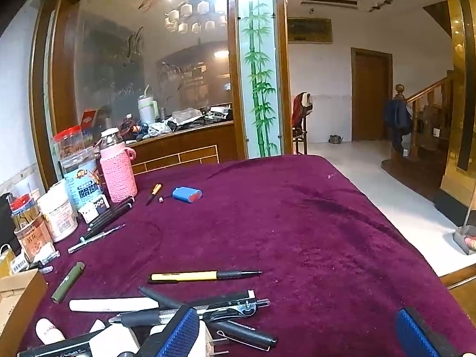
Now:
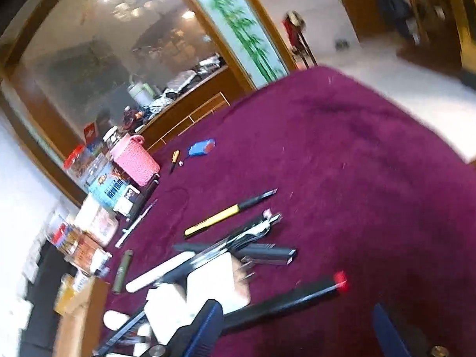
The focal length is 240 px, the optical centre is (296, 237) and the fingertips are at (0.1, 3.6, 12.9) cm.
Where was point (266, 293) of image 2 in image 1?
out of view
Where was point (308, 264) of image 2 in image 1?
[287, 356]
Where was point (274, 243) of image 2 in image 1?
[255, 327]
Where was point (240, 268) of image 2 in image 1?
[214, 341]
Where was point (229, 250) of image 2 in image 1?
[204, 319]
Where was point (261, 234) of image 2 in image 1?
[244, 313]
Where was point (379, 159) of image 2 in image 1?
[369, 270]
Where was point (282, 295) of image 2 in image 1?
out of view
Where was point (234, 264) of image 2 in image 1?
[207, 334]
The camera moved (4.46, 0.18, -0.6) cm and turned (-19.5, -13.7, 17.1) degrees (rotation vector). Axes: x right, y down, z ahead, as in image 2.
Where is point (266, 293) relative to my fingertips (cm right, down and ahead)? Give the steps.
In image 1: out of view, so can't triangulate
Estimated depth ~ 18.9 cm
Right of the camera = (x - centre x) * depth / focal length = (266 - 296) * 18.9 / 240 = -2.4 cm
Down from the camera = (y - centre y) * depth / focal length = (293 - 237) * 18.9 / 240 = 4.4 cm
Offset = (right, down, depth) - fingertips = (-2.4, 4.4, 18.9) - (0.1, 3.6, 12.9) = (-2.5, 0.8, 6.0) cm
Between the fingers? no
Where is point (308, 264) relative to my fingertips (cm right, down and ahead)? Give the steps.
In image 1: (287, 356)
Lens distortion: noticeable, but triangulation still works here
Without the rotation = (287, 356) rotated by (19.5, 13.7, -17.1) degrees = (365, 258)
Parallax in x = 365 - 308 = 57 px
Pixels from centre = 365 - 296 = 69 px
Depth = (focal length * move right - pixels from centre * move ahead) / parallax = (240 * 4.46 - 69 * (-0.6)) / 57 = (1070.4 - (-41.4)) / 57 = 1111.8 / 57 = 19.5 cm
Right of the camera = (x - centre x) * depth / focal length = (308 - 296) * 19.5 / 240 = 1.0 cm
Down from the camera = (y - centre y) * depth / focal length = (264 - 237) * 19.5 / 240 = 2.2 cm
Offset = (right, down, depth) - fingertips = (1.0, 2.2, 19.5) - (0.1, 3.6, 12.9) = (0.9, -1.4, 6.6) cm
Between the fingers? no
